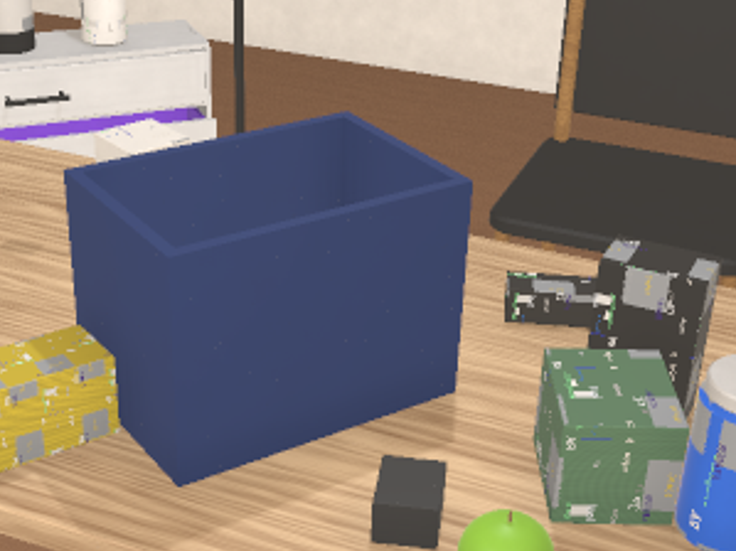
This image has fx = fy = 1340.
- Need depth of pixel (176, 109) from the camera.
- Roughly 2.74 meters.
- I want to know how far pixel (176, 109) is from the box at (609, 436).
- Roughly 1.83 meters.
- What's the depth of pixel (203, 70) in this frame?
- Roughly 2.62 meters.
- Check if pixel (518, 421) is closer to camera than the box at (609, 436). Reply YES or NO.
- NO.
- What is the distance between the camera and pixel (668, 429)?
- Roughly 1.07 meters.
- Depth estimate for pixel (587, 471), please.
- Roughly 1.09 meters.
